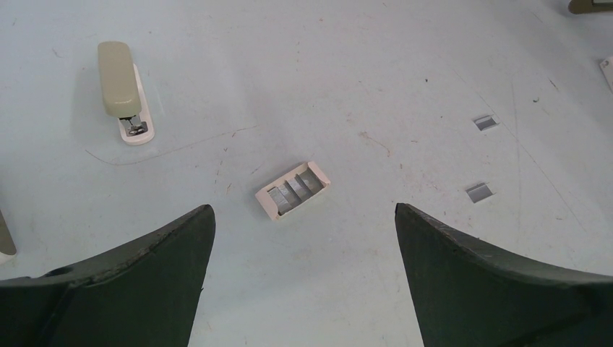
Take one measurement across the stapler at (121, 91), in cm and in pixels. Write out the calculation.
Real size ~ 10.7 cm
Edges: (107, 41), (137, 145)
Size in the image = sqrt((137 - 107)**2 + (145 - 41)**2) = 108 px
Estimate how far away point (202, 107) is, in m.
0.33
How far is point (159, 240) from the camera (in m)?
0.10
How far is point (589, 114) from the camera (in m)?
0.39
